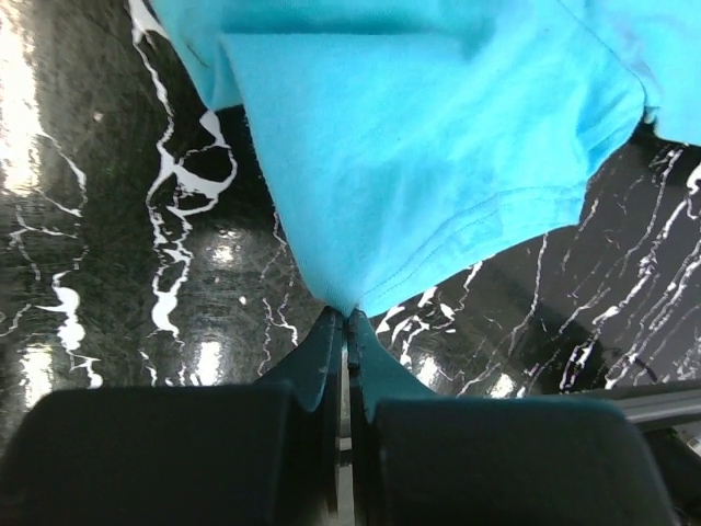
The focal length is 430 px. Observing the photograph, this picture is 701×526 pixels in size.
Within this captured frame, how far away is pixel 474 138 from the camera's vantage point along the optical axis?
169mm

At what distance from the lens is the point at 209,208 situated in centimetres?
15.6

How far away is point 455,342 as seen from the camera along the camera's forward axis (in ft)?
0.81

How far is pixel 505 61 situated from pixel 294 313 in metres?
0.13

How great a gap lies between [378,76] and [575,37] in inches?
3.59

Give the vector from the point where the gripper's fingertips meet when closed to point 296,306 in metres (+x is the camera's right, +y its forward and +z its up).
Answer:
(-0.023, 0.044, 0.002)

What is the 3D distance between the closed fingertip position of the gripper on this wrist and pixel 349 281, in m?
0.02

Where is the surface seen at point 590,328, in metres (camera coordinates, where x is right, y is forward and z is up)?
(0.167, 0.296, -0.043)

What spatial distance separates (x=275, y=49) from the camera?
12.6cm

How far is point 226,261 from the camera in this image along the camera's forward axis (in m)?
0.17

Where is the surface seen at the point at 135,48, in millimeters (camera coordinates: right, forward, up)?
(-63, 123, 64)

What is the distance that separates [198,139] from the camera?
0.14 metres

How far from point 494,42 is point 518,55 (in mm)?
14

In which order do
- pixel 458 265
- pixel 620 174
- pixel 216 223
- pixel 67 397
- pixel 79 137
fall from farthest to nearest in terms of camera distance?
pixel 620 174 → pixel 458 265 → pixel 216 223 → pixel 79 137 → pixel 67 397

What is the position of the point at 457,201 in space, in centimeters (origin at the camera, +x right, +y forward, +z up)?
(4.3, 17.7, 2.7)

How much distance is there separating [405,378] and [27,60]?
0.430ft

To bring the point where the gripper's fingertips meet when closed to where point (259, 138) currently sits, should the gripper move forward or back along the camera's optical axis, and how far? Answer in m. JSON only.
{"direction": "back", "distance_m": 0.018}

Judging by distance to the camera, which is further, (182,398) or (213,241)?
(213,241)

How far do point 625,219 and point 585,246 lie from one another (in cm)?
3.0

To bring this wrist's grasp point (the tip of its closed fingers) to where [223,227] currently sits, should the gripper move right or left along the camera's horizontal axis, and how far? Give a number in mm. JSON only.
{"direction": "left", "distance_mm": 47}

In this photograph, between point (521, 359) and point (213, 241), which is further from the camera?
point (521, 359)

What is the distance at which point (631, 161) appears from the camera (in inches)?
8.87

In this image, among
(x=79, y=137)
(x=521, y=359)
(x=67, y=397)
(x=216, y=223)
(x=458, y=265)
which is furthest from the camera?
(x=521, y=359)

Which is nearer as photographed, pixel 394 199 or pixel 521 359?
pixel 394 199

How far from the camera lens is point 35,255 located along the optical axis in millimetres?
142

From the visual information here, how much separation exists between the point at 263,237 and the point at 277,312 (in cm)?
3.9

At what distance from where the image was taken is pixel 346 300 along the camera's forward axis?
15.4 cm
